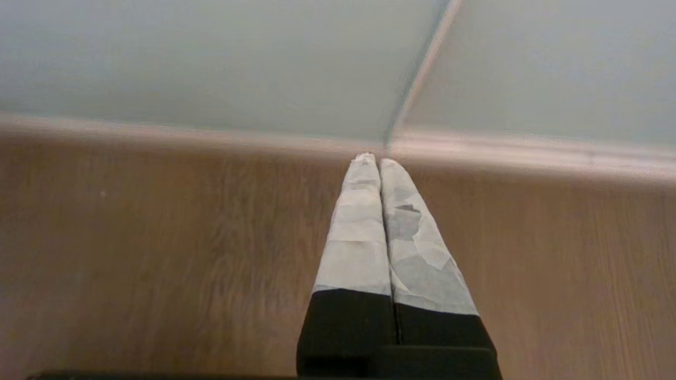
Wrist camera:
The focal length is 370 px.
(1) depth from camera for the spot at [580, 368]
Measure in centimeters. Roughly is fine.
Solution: 72cm.
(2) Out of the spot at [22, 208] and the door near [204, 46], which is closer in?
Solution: The door near [204, 46].
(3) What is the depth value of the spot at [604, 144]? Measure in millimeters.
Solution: 667mm.
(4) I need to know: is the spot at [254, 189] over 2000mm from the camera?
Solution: Nope.
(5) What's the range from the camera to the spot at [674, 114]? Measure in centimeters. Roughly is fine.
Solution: 57cm.
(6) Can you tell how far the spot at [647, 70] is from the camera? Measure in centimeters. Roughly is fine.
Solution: 46cm.
